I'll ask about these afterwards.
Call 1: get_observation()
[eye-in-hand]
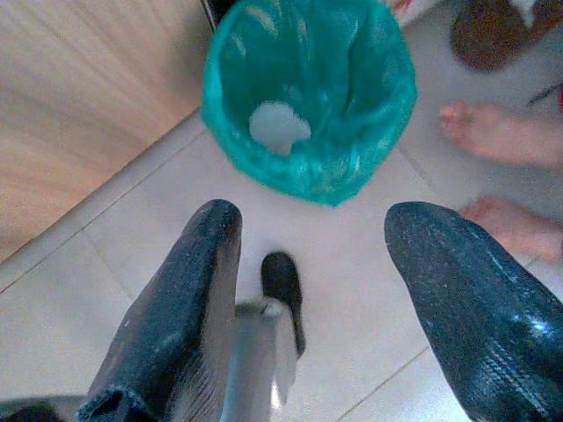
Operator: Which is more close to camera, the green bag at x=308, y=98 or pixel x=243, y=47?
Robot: Pixel x=243, y=47
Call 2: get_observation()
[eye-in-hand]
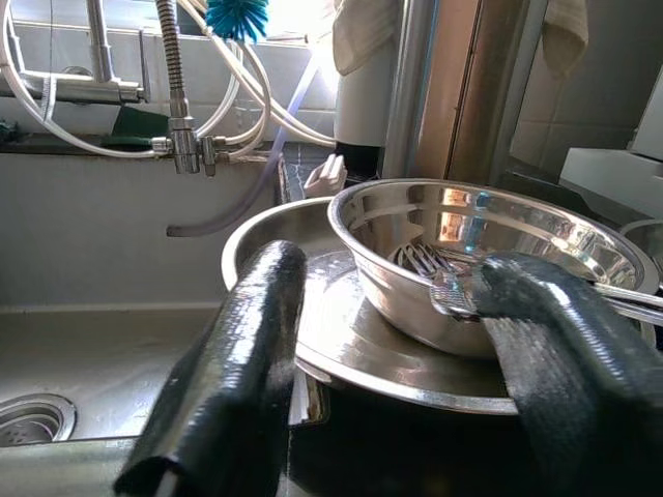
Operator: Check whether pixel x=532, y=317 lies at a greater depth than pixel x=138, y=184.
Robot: No
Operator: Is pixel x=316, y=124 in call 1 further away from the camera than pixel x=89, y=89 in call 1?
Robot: Yes
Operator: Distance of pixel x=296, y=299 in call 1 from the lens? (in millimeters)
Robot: Approximately 620mm
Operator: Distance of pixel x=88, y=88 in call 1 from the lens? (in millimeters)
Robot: Approximately 454mm
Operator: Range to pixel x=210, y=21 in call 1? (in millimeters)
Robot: Approximately 498mm
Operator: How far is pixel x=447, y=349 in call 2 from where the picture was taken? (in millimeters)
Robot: Approximately 178mm
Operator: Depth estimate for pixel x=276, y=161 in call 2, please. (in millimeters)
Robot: Approximately 524mm
